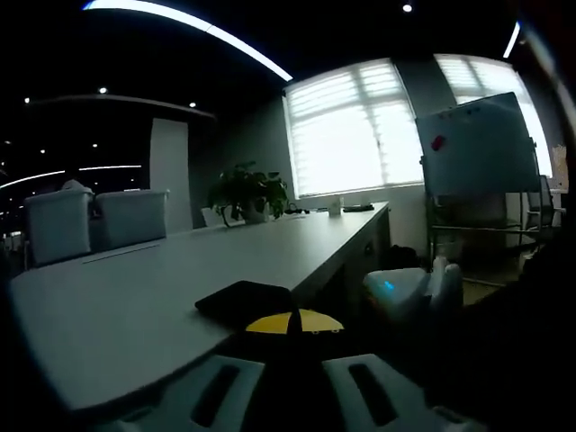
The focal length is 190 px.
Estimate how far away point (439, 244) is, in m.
1.339
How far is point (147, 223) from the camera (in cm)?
70.4
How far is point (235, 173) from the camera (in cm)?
95.9
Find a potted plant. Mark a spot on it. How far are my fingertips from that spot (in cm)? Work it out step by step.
Where the fingertips would meet: at (290, 292), depth ≈ 12.4 cm
Potted plant: at (243, 189), depth ≈ 91.1 cm
Ahead = object depth - fingertip depth = 91.1 - 12.4 = 78.7 cm
Right of the fingertips ≈ -24.6 cm
Down from the fingertips ≈ -19.7 cm
Distance = sqrt(ahead^2 + right^2 + down^2) = sqrt(78.7^2 + (-24.6)^2 + (-19.7)^2) = 84.8 cm
